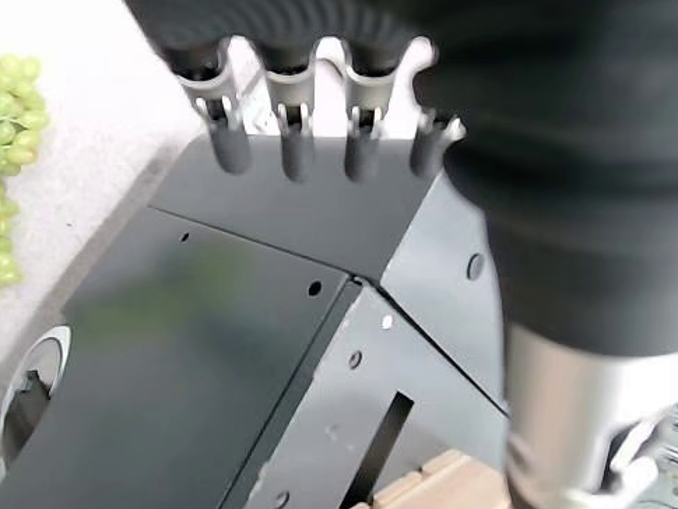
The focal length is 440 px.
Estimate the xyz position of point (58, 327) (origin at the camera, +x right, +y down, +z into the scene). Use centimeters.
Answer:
(-32.1, 8.5, 50.0)

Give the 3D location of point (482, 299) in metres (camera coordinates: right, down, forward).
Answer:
(0.123, 0.039, 0.371)

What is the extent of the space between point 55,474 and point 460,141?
1.268 ft

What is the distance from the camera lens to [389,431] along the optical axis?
0.320 meters

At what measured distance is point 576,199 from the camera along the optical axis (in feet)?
0.171

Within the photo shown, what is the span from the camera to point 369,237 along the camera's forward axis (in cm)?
29.1

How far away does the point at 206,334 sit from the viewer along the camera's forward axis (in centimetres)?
31.9

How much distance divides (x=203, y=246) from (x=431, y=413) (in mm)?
246

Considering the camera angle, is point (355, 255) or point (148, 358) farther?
point (148, 358)

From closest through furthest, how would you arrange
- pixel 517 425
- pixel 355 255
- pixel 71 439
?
pixel 517 425 < pixel 355 255 < pixel 71 439

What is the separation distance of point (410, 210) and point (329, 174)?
98 mm

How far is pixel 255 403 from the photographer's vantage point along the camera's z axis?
25.1 centimetres

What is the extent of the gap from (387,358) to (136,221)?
37.4 centimetres

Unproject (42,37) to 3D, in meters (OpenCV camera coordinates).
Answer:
(-0.327, -0.238, 0.515)

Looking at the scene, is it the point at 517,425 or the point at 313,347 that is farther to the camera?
the point at 313,347

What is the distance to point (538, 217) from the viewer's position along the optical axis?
57mm

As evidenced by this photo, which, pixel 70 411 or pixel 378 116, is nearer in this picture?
pixel 378 116

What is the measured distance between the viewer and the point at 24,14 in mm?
501

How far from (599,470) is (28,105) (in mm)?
579

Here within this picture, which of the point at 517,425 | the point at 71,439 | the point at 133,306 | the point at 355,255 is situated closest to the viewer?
the point at 517,425

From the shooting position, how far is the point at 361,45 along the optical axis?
12.1 centimetres

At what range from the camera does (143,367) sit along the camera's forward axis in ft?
1.107

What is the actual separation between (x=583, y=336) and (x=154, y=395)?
0.313 m
